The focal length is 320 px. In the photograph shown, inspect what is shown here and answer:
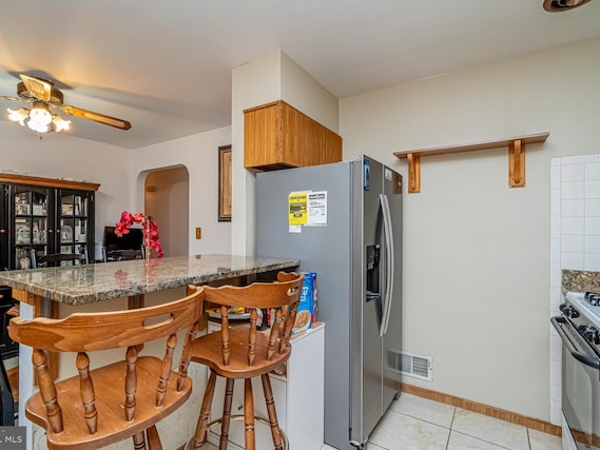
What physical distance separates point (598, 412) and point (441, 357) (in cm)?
123

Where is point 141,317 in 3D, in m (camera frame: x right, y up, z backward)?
(-0.41, -0.24, -0.81)

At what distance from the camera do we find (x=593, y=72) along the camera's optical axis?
6.64ft

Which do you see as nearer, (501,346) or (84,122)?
(501,346)

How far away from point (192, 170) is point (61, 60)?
1861 millimetres

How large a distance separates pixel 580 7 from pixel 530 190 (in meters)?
1.01

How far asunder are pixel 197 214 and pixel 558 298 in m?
3.49

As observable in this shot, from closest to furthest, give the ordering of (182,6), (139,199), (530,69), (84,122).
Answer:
(182,6) < (530,69) < (84,122) < (139,199)

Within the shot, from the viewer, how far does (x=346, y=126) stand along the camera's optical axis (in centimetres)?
288

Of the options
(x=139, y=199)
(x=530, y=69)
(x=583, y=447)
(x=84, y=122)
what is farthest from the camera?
(x=139, y=199)

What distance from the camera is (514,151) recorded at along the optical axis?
7.08 ft

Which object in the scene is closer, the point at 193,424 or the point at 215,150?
the point at 193,424

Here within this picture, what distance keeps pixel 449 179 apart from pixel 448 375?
1435 millimetres

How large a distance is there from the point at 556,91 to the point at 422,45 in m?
0.90

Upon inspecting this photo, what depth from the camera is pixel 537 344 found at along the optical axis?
213 cm

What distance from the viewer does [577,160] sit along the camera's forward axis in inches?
79.6

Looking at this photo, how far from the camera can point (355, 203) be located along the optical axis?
71.2 inches

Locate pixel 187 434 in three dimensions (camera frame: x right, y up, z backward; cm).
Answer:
(-62, -115, -176)

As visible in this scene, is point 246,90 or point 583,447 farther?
point 246,90

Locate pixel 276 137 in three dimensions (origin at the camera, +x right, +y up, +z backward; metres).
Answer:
(-0.16, 0.58, -2.12)

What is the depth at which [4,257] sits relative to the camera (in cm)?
312

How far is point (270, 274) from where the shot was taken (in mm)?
2073

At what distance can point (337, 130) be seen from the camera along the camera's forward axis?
291cm
